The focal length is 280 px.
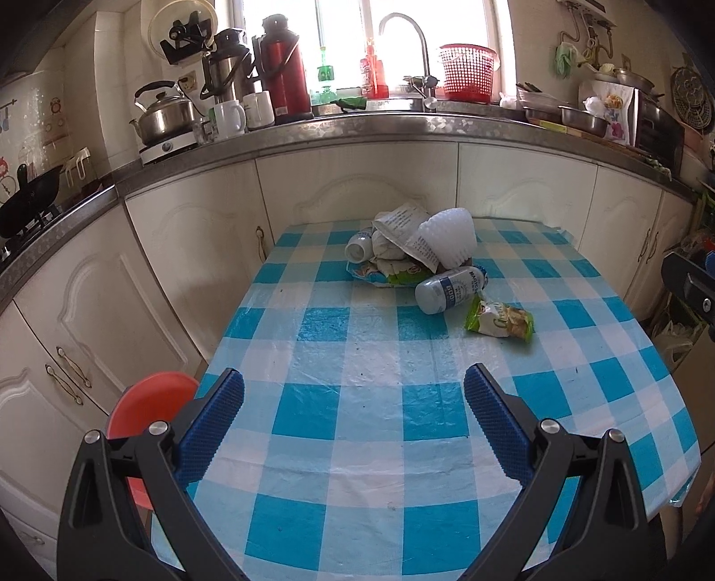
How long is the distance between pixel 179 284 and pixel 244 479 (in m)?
0.677

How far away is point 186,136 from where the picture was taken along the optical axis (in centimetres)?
62.1

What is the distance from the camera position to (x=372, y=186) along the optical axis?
514 mm

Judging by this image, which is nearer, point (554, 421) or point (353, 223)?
point (554, 421)

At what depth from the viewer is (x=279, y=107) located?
685 mm

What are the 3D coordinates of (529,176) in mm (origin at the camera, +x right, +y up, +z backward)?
(384, 252, -469)

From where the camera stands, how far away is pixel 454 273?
0.301 metres

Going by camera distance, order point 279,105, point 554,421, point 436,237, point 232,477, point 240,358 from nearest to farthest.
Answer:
point 554,421 < point 232,477 < point 240,358 < point 436,237 < point 279,105

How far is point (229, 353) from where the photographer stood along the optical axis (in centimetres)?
28.6

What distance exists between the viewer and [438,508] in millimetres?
145

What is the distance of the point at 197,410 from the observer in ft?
0.252

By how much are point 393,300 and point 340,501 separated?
0.786ft

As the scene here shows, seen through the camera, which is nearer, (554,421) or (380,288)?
(554,421)

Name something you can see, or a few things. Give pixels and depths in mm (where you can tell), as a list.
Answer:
- steel counter (358, 130): 426 mm
- blue-checked table (358, 429): 208 mm
- white foam net (449, 239)
- red round bin (148, 411): 345 mm
- green snack wrapper (501, 320): 266 mm
- small white bottle (360, 250): 372 mm

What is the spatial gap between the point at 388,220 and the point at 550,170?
0.453m

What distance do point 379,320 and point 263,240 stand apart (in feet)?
1.283

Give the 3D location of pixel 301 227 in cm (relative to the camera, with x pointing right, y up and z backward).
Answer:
(-10.6, 13.5, -55.2)

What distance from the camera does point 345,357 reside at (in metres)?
0.273
